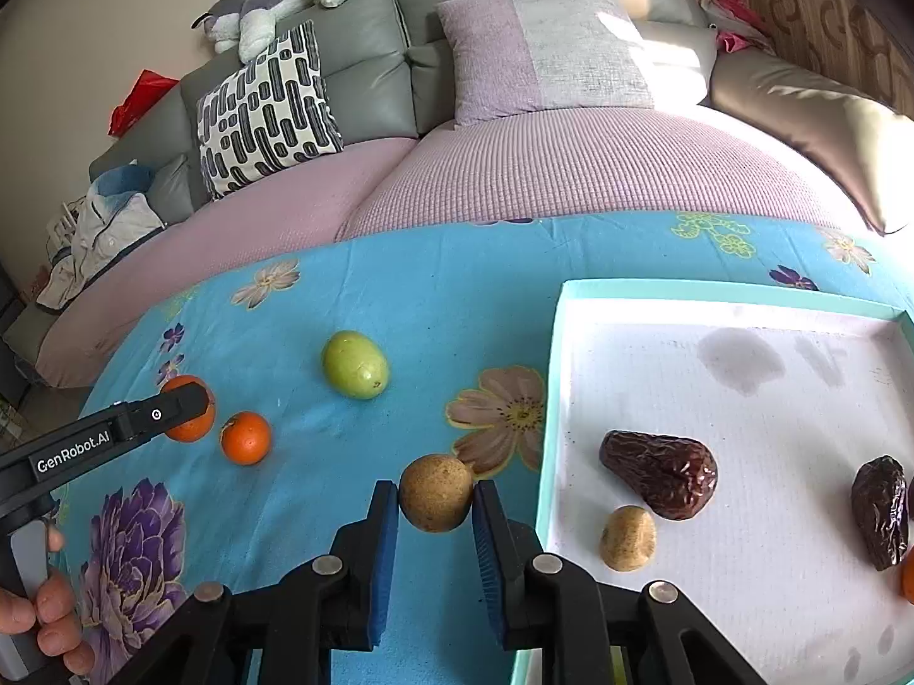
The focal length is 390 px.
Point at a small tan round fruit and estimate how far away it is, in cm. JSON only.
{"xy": [437, 484], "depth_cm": 11.7}
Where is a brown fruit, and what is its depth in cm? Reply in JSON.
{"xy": [672, 472], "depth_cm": 12.7}
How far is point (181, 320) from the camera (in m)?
0.399
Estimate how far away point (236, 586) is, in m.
0.180
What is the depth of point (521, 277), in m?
0.269
